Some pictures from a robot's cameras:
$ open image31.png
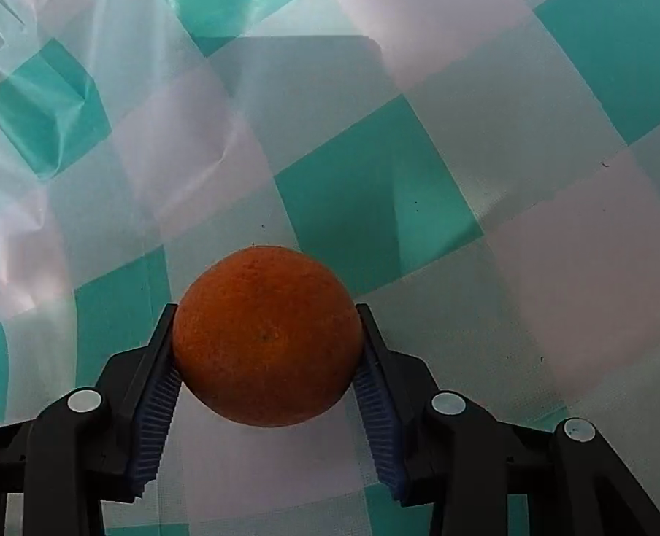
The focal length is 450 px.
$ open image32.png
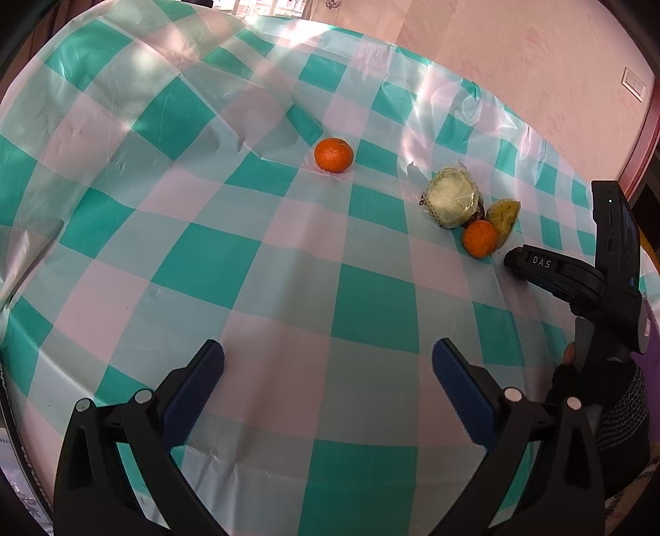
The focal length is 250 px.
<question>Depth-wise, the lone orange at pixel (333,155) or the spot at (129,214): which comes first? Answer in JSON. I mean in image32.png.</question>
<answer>{"estimate": "spot at (129,214)"}</answer>
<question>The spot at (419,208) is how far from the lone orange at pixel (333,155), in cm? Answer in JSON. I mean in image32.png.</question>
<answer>{"estimate_cm": 10.6}</answer>
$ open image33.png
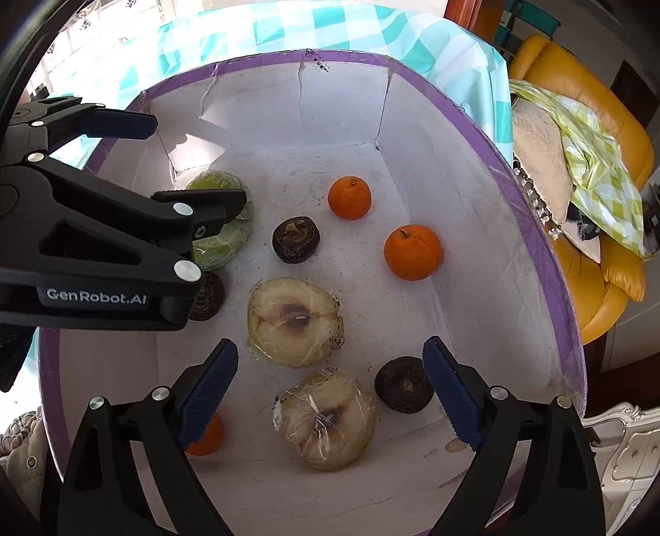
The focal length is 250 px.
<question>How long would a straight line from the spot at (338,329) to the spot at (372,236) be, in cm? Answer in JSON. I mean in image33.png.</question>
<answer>{"estimate_cm": 9.6}</answer>
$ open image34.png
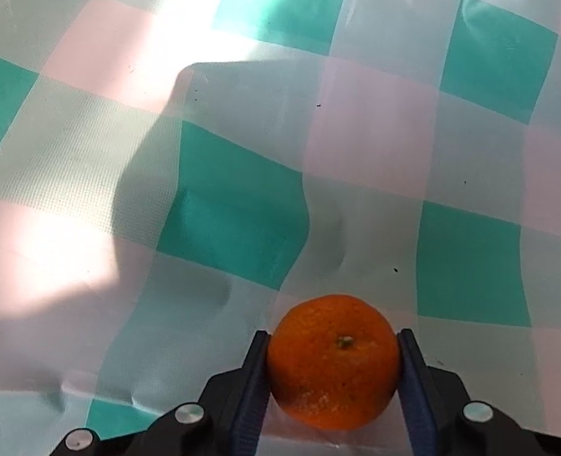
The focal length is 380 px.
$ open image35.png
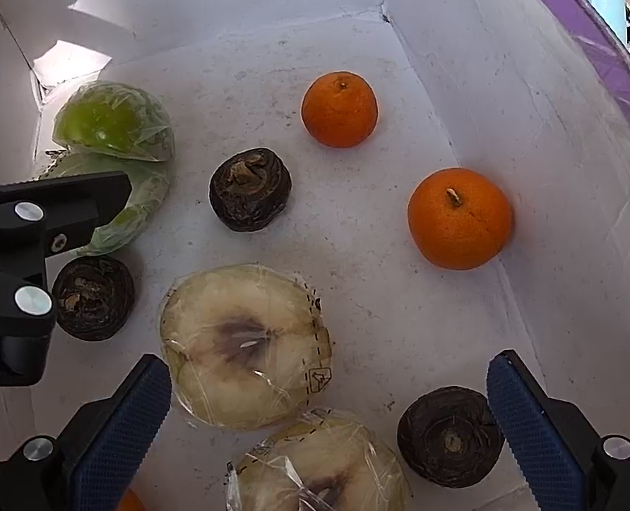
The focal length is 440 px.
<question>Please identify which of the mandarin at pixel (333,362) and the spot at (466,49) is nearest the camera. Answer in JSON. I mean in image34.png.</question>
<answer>{"estimate": "mandarin at pixel (333,362)"}</answer>
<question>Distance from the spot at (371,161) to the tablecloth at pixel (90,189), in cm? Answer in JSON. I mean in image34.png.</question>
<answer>{"estimate_cm": 11.8}</answer>
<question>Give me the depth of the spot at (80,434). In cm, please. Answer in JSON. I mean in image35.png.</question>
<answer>{"estimate_cm": 7.4}</answer>
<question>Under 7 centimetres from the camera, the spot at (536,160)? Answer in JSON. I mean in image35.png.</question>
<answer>{"estimate": false}</answer>
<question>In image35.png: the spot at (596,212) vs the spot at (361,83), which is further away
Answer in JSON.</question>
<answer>{"estimate": "spot at (361,83)"}</answer>
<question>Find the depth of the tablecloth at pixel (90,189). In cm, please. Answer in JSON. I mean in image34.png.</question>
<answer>{"estimate_cm": 9.4}</answer>
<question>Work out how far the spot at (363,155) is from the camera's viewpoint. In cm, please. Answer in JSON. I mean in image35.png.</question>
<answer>{"estimate_cm": 21.7}</answer>
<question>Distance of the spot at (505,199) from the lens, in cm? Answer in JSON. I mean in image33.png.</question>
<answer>{"estimate_cm": 11.5}</answer>
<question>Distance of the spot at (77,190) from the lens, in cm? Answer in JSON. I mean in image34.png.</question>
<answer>{"estimate_cm": 9.1}</answer>
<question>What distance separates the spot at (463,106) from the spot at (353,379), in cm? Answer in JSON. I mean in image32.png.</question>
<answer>{"estimate_cm": 40.8}</answer>
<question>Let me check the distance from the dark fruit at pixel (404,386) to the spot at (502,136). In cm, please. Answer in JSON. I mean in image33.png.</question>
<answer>{"estimate_cm": 29.7}</answer>
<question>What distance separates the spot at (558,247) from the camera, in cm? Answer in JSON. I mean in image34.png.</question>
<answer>{"estimate_cm": 16.3}</answer>
